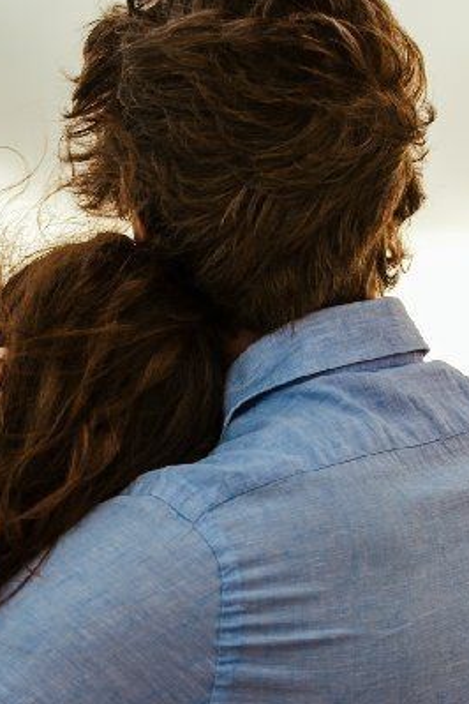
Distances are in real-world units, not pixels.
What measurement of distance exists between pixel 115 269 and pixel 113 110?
0.45 ft

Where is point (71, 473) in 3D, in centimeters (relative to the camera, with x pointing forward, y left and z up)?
(105, 12, -9)

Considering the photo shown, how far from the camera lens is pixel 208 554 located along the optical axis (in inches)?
36.9

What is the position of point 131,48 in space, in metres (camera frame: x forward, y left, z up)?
(1.15, 0.08, 0.24)

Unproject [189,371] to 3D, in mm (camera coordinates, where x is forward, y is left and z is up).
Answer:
(1132, 35, -15)

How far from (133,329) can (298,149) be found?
0.60 feet

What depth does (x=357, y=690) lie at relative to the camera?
3.17 feet

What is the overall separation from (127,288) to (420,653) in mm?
354

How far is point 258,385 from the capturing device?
1.11m

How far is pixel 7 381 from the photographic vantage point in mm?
1112

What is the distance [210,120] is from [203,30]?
2.6 inches

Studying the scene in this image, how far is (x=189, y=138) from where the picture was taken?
44.4 inches

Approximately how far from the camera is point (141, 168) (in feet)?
3.83

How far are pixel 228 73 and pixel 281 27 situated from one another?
5 centimetres

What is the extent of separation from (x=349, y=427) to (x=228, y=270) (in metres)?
0.18

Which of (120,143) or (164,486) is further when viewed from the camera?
(120,143)

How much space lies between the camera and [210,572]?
94 cm

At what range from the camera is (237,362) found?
114 centimetres

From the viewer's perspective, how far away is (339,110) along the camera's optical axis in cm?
113

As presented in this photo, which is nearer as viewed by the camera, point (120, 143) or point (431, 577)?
point (431, 577)
